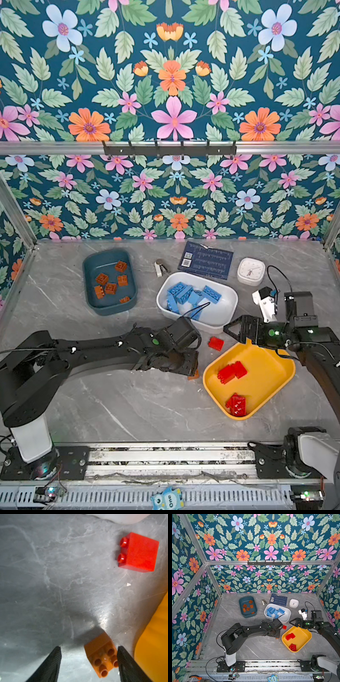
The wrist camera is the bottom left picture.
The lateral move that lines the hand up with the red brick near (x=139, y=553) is 5.5cm right.
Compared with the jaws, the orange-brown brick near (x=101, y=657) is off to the right.
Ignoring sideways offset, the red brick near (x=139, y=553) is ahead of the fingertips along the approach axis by 5.1cm.
